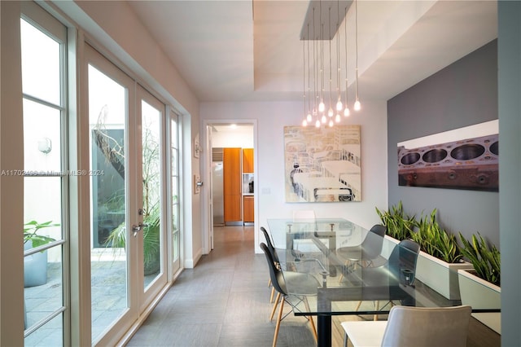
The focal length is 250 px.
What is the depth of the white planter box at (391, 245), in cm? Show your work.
Opposite edges: (393, 238), (383, 257)
Actual size ≈ 20.5 cm
Size in the image = √((393 - 383)² + (257 - 238)²) = 21 px
Depth = focal length × actual size / size in the image = 250 × 20.5 / 21 = 244.0 cm
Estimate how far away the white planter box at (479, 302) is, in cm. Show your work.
Opposite edges: (458, 270), (500, 334)
Actual size ≈ 45.2 cm
Size in the image = √((500 - 458)² + (334 - 270)²) = 77 px
Depth = focal length × actual size / size in the image = 250 × 45.2 / 77 = 146.8 cm
